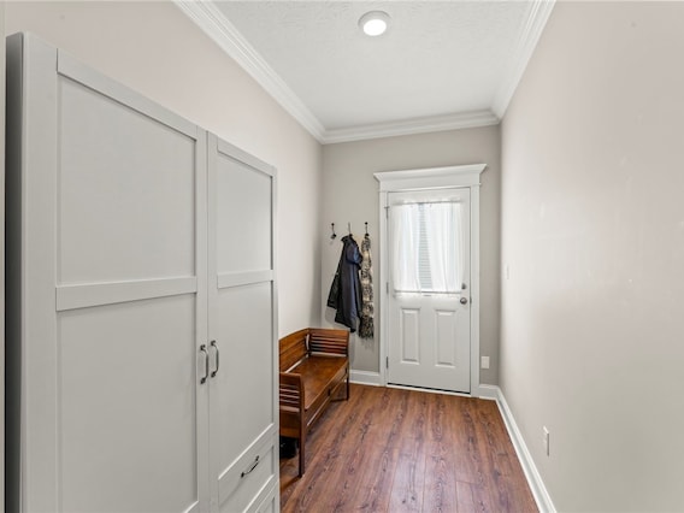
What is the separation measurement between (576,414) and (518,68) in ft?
7.21

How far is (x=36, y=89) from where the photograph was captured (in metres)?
0.67

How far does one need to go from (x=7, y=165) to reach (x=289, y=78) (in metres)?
2.36

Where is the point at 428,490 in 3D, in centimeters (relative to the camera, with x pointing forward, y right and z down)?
(208, 50, 137)

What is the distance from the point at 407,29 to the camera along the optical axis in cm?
215

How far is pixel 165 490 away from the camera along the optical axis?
3.31ft

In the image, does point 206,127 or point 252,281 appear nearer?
point 252,281

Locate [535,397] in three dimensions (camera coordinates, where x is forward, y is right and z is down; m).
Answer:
(2.13, 1.14, 0.84)

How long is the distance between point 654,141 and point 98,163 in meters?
1.41

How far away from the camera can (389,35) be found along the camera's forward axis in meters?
2.19

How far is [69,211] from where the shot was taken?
2.43 feet

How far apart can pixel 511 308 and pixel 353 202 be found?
184 centimetres

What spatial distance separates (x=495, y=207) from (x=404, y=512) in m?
2.62

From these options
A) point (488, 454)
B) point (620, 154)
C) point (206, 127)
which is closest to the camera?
point (620, 154)

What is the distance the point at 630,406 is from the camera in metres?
1.10

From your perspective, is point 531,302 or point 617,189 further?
point 531,302

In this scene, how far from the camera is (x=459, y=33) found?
7.22 feet

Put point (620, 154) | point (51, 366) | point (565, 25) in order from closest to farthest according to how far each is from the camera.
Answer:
point (51, 366) < point (620, 154) < point (565, 25)

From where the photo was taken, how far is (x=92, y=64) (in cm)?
135

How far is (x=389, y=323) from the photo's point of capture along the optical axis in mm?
3703

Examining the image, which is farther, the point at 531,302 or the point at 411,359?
the point at 411,359

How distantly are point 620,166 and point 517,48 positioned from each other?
5.30 feet

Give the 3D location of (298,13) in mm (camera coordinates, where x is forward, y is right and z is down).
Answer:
(1972, -247, -1350)
